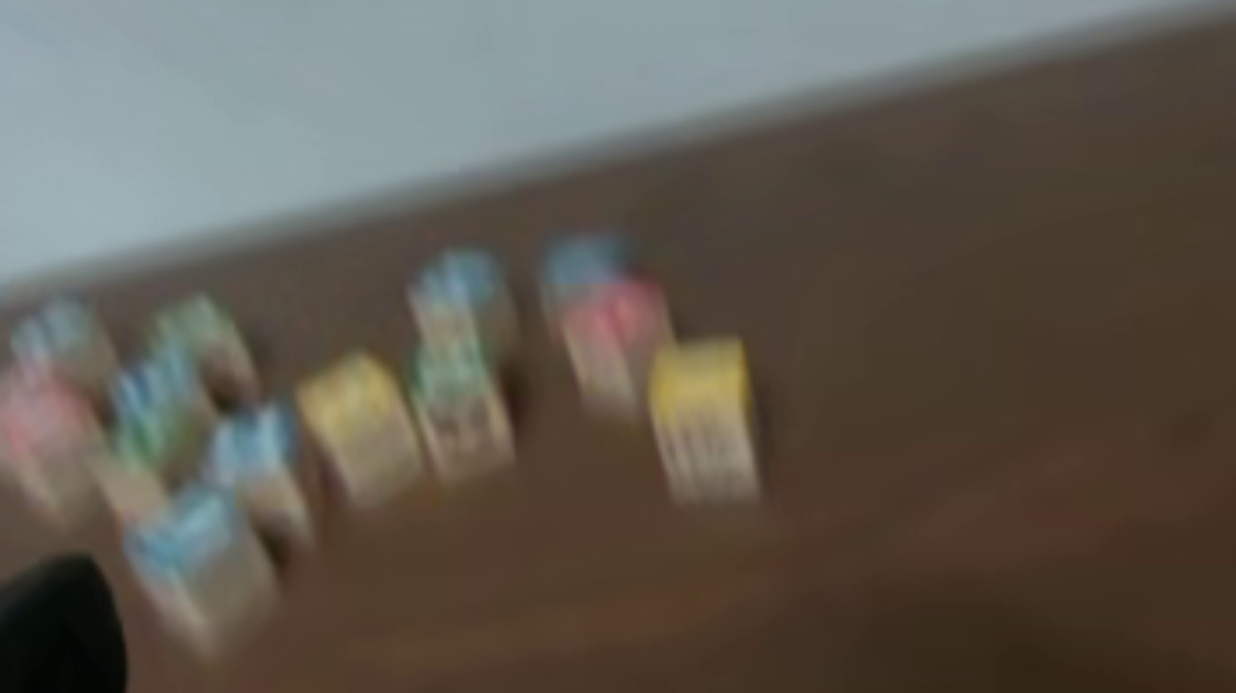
The block at (351, 397), length end to end? Use mm. No need to be exact. Answer in JSON. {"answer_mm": 53}
Planning a pinch grasp on the block at (351, 397): how wide is it? Use mm. No need to be exact. Answer in JSON. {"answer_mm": 32}
what depth is the block at (351, 397) at
Use mm. No need to be exact. Answer in JSON. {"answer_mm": 406}
